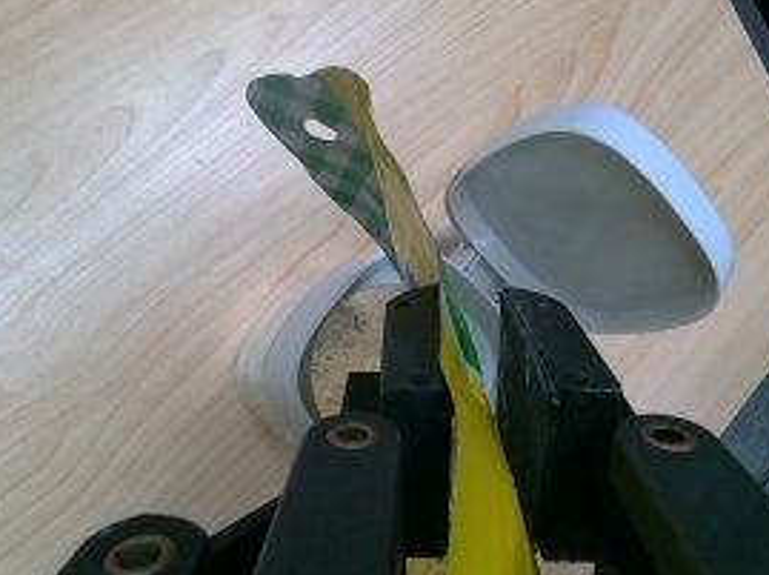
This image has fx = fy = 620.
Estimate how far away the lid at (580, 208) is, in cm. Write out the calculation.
True size: about 7.2 cm
Edges: (507, 135), (691, 319)
Apparent size = sqrt((691 - 507)^2 + (319 - 135)^2) = 260 px
Depth = focal length * true size / apparent size = 620 * 7.2 / 260 = 17.2 cm
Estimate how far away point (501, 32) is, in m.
0.347
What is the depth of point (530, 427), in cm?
8.9
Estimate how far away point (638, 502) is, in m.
0.067
